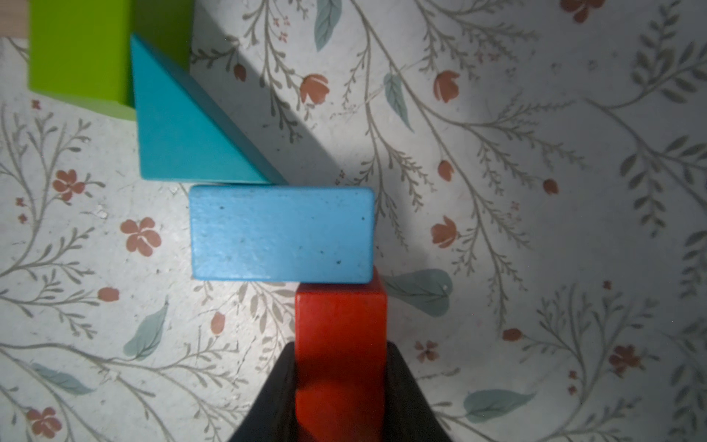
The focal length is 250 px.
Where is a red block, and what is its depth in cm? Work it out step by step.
Pixel: (340, 312)
Edges: (295, 355), (386, 355)
Apparent span = 386 − 295 = 91 px
Actual span ≈ 2.8 cm
Distance = focal length × actual span ÷ apparent span = 250 × 2.8 ÷ 91 = 7.7 cm
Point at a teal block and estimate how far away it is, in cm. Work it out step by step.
Pixel: (278, 234)
Edges: (191, 231), (373, 236)
Apparent span = √((373 − 191)² + (236 − 231)²) = 182 px
Actual span ≈ 5.7 cm
Distance = focal length × actual span ÷ apparent span = 250 × 5.7 ÷ 182 = 7.8 cm
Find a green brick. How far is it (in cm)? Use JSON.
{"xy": [79, 31], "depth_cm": 7.2}
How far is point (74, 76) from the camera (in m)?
0.073
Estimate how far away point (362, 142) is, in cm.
10.3
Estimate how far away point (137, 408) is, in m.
0.114
